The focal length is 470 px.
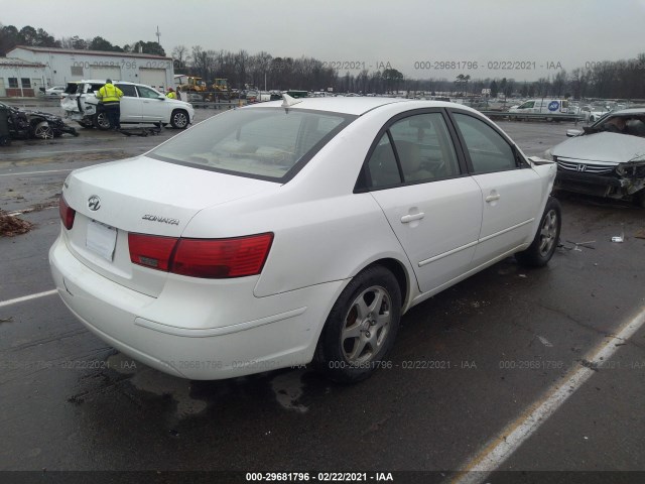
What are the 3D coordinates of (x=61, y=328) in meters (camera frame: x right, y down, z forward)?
(-1.91, 0.63, 3.43)

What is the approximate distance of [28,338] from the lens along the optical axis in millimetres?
3281

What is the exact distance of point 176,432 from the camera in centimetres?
244

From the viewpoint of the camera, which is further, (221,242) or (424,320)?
(424,320)

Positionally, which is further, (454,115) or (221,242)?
(454,115)

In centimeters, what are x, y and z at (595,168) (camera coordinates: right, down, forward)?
(426, -114, 732)

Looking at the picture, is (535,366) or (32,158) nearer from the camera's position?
(535,366)

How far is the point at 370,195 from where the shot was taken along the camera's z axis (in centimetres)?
271

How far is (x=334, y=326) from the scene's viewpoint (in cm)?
255

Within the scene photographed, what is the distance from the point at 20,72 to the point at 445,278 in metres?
61.9

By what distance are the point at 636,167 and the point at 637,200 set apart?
0.98 m

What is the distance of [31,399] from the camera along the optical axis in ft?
8.74

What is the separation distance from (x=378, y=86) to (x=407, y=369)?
23.4 meters

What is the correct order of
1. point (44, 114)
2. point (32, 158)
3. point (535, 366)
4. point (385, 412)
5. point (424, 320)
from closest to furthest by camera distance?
point (385, 412) → point (535, 366) → point (424, 320) → point (32, 158) → point (44, 114)

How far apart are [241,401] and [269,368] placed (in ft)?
1.55

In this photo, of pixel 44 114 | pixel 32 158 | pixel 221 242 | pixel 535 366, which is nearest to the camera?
pixel 221 242

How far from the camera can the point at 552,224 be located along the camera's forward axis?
485cm

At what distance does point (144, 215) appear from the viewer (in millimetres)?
2191

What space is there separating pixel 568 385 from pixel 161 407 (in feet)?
8.07

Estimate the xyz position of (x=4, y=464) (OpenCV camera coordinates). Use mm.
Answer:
(-1497, 1047, 2207)

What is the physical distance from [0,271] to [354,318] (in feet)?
11.8

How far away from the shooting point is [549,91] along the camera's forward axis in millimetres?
63250

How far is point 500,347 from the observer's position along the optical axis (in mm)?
3359
